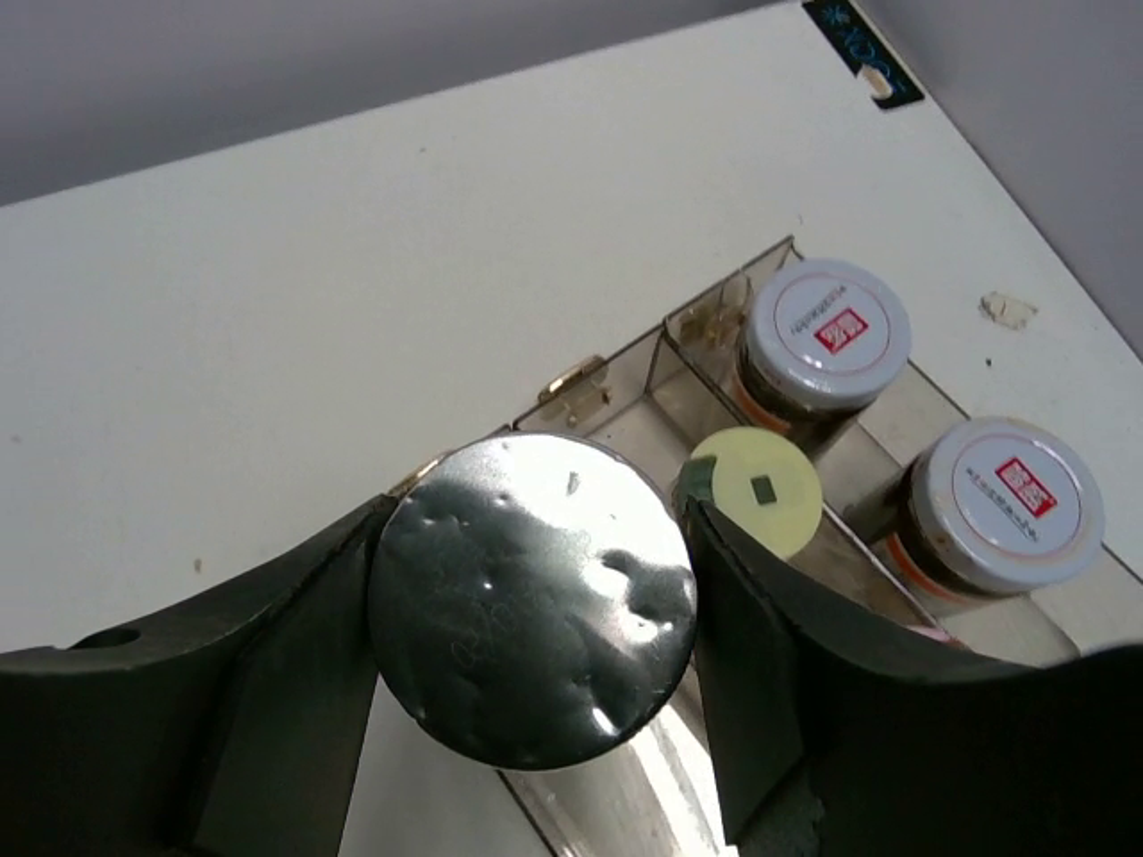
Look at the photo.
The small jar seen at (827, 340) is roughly 0.072 m across.
